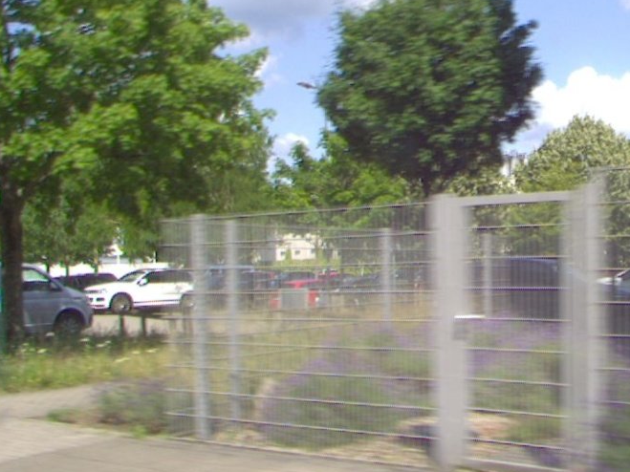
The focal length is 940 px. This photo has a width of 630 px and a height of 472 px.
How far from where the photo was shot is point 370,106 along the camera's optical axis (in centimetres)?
1441

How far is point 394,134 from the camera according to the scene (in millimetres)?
14075

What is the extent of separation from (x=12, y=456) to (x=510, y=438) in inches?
156

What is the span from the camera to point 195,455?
758cm

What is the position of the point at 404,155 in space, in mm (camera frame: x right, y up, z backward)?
(1637, 1389, -16734)

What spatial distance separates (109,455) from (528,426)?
10.9 feet

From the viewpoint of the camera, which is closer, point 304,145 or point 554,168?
point 304,145

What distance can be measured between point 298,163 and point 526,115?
15399 mm

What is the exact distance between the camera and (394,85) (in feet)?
45.9

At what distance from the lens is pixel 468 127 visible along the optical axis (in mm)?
13796

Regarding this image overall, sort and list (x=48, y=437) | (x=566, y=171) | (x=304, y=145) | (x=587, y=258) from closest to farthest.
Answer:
(x=587, y=258), (x=48, y=437), (x=304, y=145), (x=566, y=171)

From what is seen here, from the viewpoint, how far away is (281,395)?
837 cm

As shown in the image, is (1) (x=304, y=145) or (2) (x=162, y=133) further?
(1) (x=304, y=145)

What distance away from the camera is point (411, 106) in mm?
14071

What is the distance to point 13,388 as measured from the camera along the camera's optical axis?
1251 cm

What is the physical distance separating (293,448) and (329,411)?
1.48 feet

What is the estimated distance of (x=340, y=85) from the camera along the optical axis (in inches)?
602

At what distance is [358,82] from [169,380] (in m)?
6.86

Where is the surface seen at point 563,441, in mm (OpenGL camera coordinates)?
(1973, -1574, -7196)

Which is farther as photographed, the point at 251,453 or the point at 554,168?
the point at 554,168

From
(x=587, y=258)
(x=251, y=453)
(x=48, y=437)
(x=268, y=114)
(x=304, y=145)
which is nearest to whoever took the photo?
(x=587, y=258)

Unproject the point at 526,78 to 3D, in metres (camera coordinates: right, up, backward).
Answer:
(3.46, 2.47, -15.03)

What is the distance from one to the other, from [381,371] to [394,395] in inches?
45.9
